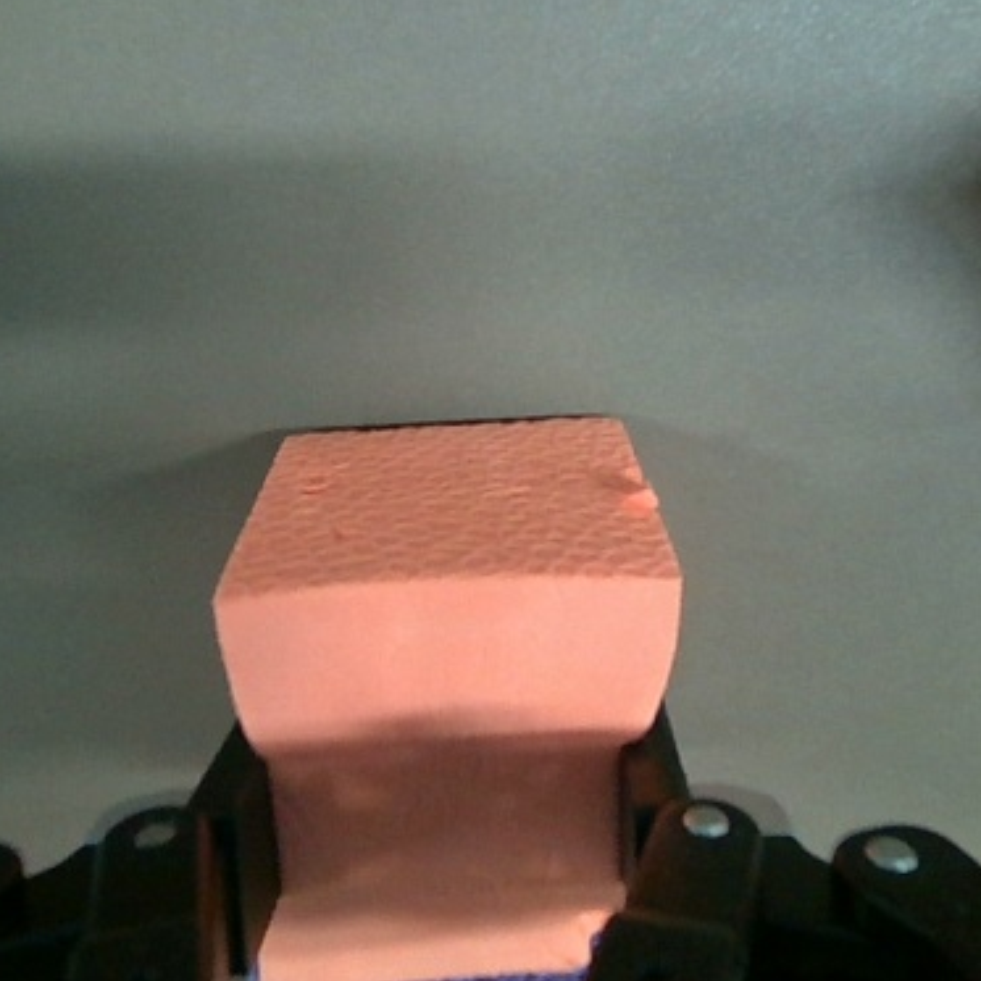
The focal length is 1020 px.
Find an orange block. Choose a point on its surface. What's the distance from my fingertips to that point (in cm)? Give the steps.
Where the fingertips would meet: pixel (457, 726), depth: about 16.4 cm
Orange block: pixel (451, 600), depth: about 12.4 cm
Forward = object depth - fingertip depth = 12.4 - 16.4 = -4.0 cm
Right of the fingertips: about 0.2 cm
Down from the fingertips: about -3.0 cm
Straight-line distance = sqrt(forward^2 + right^2 + down^2) = sqrt((-4.0)^2 + 0.2^2 + (-3.0)^2) = 5.0 cm
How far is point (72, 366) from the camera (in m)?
0.18
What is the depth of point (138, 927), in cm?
9.2
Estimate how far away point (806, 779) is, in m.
0.21
